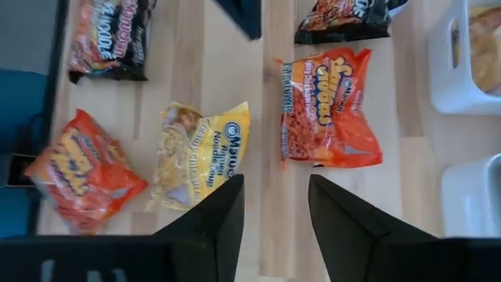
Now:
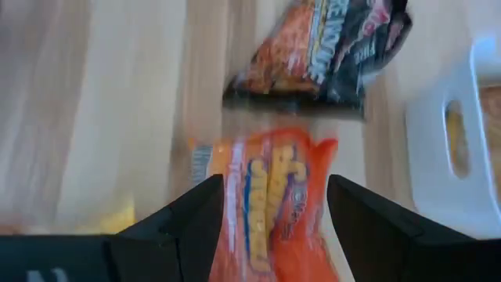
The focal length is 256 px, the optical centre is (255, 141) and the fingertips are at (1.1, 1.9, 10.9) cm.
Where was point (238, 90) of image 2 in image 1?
[305, 30]
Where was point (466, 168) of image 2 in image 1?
[457, 60]
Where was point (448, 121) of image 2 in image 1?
[454, 41]
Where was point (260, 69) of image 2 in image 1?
[320, 14]
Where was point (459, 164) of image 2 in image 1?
[455, 60]
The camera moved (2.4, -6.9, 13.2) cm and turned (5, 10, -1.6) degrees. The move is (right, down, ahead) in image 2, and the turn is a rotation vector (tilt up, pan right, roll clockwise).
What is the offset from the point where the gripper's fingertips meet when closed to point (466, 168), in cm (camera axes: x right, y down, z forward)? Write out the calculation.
In image 1: (457, 60)
Lens distortion: small
With the camera's turn undone = (457, 60) rotated by (-5, -10, 1.6) degrees = (391, 96)
Shift in x = 391 − 466 = -75 px
Pixels from centre = 391 − 255 = 136 px
Depth = (focal length × move right − pixels from centre × move ahead) ÷ shift = (256 × 2.4 − 136 × 13.2) ÷ (-75) = (614.4 − 1795.2) ÷ (-75) = -1180.8 ÷ (-75) = 15.7 cm
Right of the camera ≈ 13.1 cm
Down from the camera ≈ 1.7 cm
Offset = (right, down, depth) − fingertips = (13.1, 1.7, 15.7) − (1.1, 1.9, 10.9) = (12.0, -0.2, 4.8) cm
Would the fingertips close on that exact spot? no
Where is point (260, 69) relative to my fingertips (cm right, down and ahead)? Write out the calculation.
In image 1: (320, 14)
Lens distortion: small, but there's too little parallax to triangulate reliably
Estimated depth ≈ 23.0 cm
Right of the camera = (x − centre x) × depth ÷ focal length = (260 − 255) × 23.0 ÷ 256 = 0.4 cm
Down from the camera = (y − centre y) × depth ÷ focal length = (69 − 141) × 23.0 ÷ 256 = -6.5 cm
Offset = (right, down, depth) − fingertips = (0.4, -6.5, 23.0) − (1.1, 1.9, 10.9) = (-0.7, -8.4, 12.1) cm
Would the fingertips close on that exact spot? no
